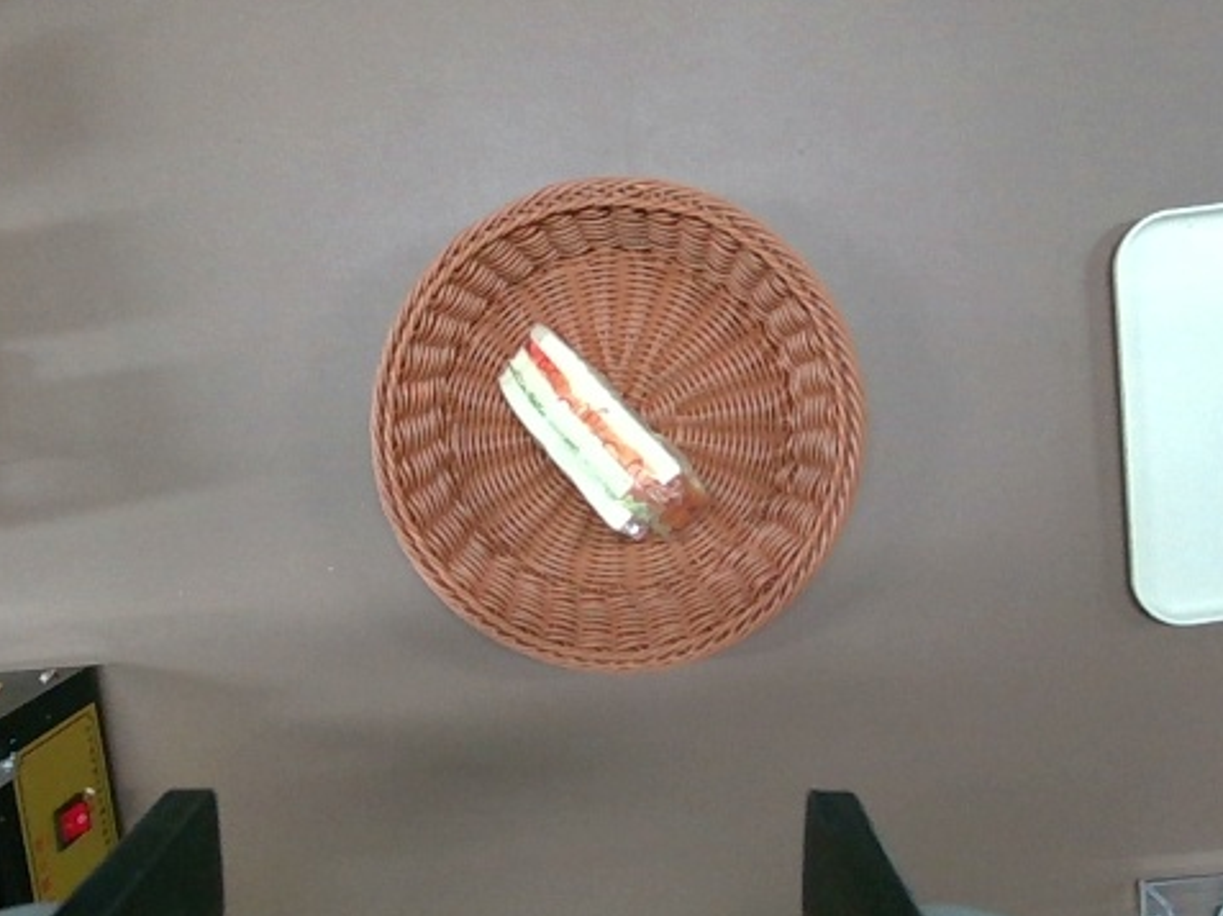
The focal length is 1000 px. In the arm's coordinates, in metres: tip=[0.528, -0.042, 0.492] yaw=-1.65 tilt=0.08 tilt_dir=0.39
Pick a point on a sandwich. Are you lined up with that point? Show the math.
Sandwich: pixel (593, 432)
Spot straight below the gripper: (594, 512)
Error right in the image: about -0.001 m
Error up in the image: about 0.045 m
Image right, in the arm's axes = (cos(yaw), sin(yaw)) = (cos(-1.65), sin(-1.65)) = (-0.079, -0.997)
Image up, in the arm's axes = (-sin(yaw), cos(yaw)) = (0.997, -0.079)
Move = error right * image right + error up * image up = -0.001 * (-0.079, -0.997) + 0.045 * (0.997, -0.079) = (0.045, -0.003) m
Target = tip + move = (0.528, -0.042) + (0.045, -0.003) = (0.573, -0.045) m
Distance to move = sqrt(0.045^2 + (-0.003)^2) = 0.045 m
Lined up (within 0.02 m)? 0.045 >= 0.02, so no
